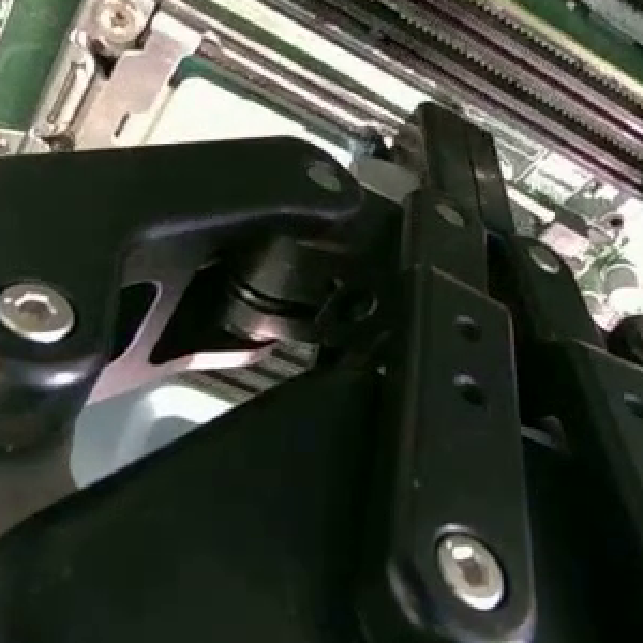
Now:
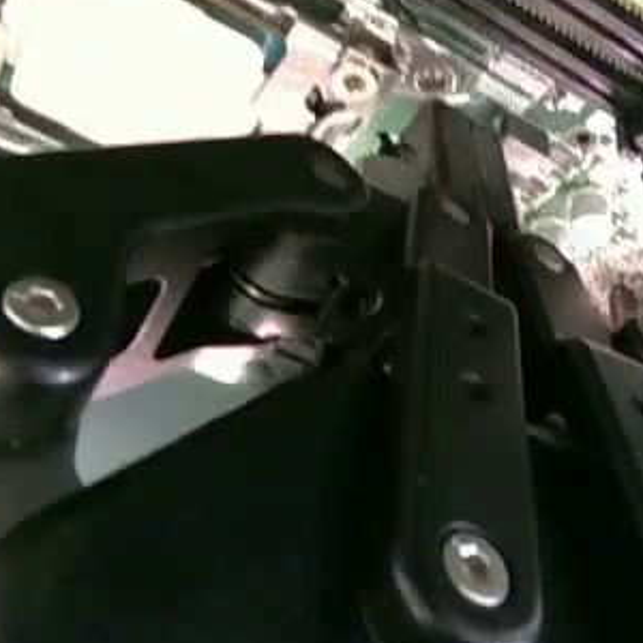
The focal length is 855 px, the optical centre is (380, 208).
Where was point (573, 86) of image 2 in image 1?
[610, 179]
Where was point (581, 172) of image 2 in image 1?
[613, 250]
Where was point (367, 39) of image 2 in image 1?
hidden
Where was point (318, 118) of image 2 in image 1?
hidden
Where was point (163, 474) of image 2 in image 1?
on the gripper
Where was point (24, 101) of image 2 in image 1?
hidden
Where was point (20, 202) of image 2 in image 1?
on the gripper
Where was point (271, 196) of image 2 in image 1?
on the gripper
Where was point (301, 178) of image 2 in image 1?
on the gripper
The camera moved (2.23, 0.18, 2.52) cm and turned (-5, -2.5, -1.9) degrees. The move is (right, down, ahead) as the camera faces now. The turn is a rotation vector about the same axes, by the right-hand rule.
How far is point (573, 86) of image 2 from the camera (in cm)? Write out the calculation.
Match in image 1: (610, 179)
Lens distortion: small
With the camera's turn undone = (610, 179) rotated by (5, 2.5, 1.9) degrees = (654, 111)
Parallax in x = 654 − 573 = 81 px
Pixels from centre = 654 − 380 = 274 px
Depth = (focal length × move right − pixels from centre × move ahead) / parallax = (855 × 2.23 − 274 × 2.52) / 81 = (1906.65 − 690.48) / 81 = 1216.17 / 81 = 15.0 cm
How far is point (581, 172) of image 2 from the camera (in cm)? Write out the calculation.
Match in image 1: (613, 250)
Lens distortion: small
With the camera's turn undone = (613, 250) rotated by (5, 2.5, 1.9) degrees = (653, 184)
Parallax in x = 653 − 581 = 72 px
Pixels from centre = 653 − 380 = 273 px
Depth = (focal length × move right − pixels from centre × move ahead) / parallax = (855 × 2.23 − 273 × 2.52) / 72 = (1906.65 − 687.96) / 72 = 1218.69 / 72 = 16.9 cm
